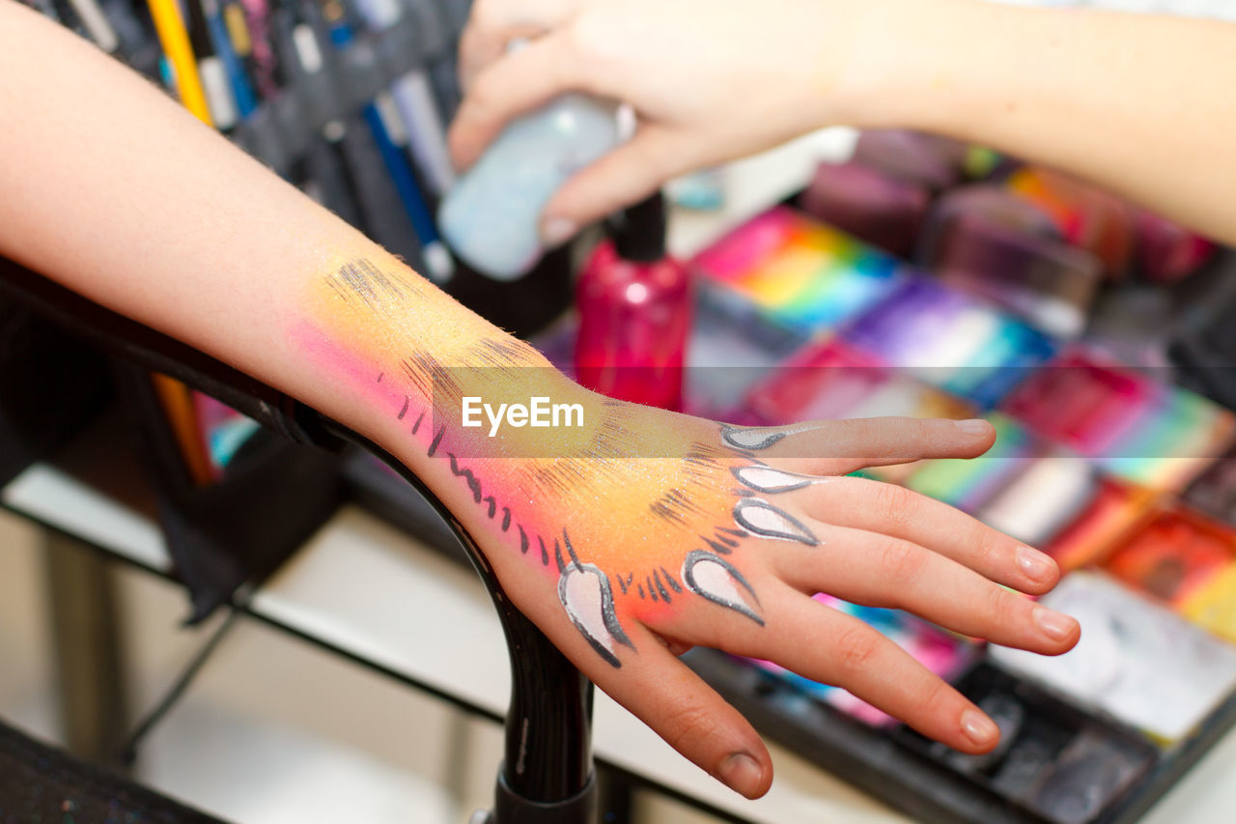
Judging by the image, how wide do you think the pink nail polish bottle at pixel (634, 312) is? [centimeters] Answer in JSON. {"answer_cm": 3.5}
